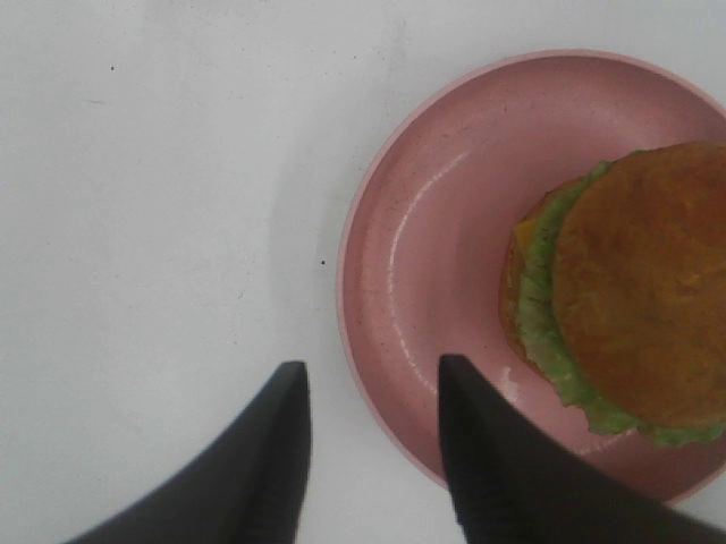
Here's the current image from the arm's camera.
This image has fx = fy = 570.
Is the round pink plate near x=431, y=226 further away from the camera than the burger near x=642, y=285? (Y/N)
Y

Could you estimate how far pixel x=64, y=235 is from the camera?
Approx. 10.1 inches

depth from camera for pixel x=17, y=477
Approx. 9.8 inches

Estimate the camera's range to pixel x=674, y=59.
Approx. 11.1 inches

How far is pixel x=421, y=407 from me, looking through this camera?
Approx. 4.2 inches

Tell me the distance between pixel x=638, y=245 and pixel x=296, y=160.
Approx. 5.9 inches

